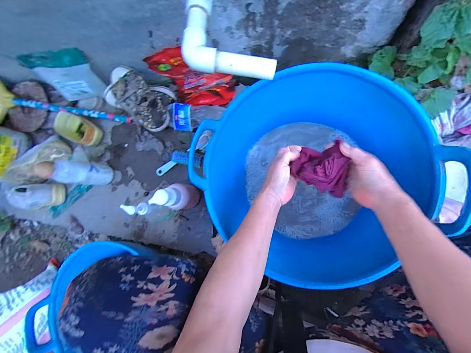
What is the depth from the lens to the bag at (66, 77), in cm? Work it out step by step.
Edges: (16, 56), (102, 96)
True span across the view: about 29.3 cm
Span in the image = sqrt((102 - 16)^2 + (96 - 56)^2) = 95 px
Focal length: about 200 px
Depth = focal length * true span / span in the image = 200 * 29.3 / 95 = 61.7 cm
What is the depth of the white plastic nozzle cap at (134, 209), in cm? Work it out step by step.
Edges: (120, 208), (149, 205)
True span across the view: about 7.0 cm
Span in the image = sqrt((149 - 120)^2 + (208 - 205)^2) = 29 px
Depth = focal length * true span / span in the image = 200 * 7.0 / 29 = 48.3 cm
